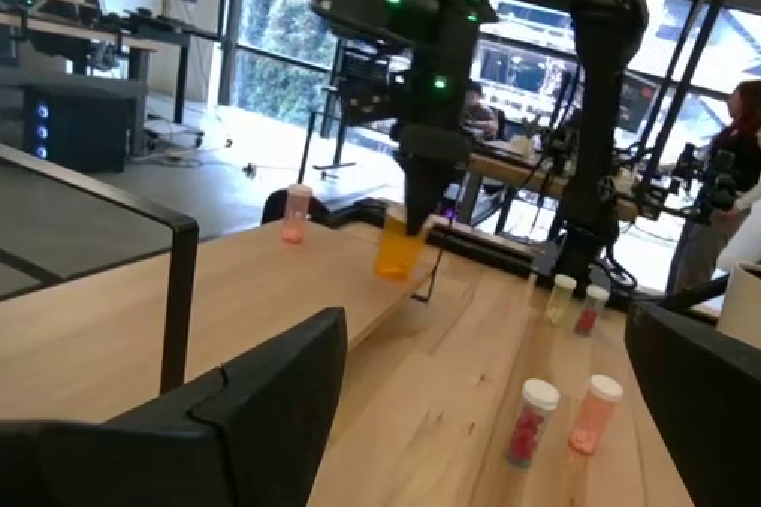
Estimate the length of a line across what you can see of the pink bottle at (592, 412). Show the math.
Real size ≈ 6.4 cm
Edges: (575, 449), (609, 379)
Size in the image = √((609 - 575)² + (449 - 379)²) = 78 px
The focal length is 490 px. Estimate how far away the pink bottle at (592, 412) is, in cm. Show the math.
Distance from the camera = focal length × real size / size in the image = 490 × 6.4 / 78 = 40.2 cm
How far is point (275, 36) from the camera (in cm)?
386.6
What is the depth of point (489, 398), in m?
0.432
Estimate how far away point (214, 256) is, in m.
0.461
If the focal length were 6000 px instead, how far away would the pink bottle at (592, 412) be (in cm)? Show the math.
Distance from the camera = focal length × real size / size in the image = 6000 × 6.4 / 78 = 492.3 cm
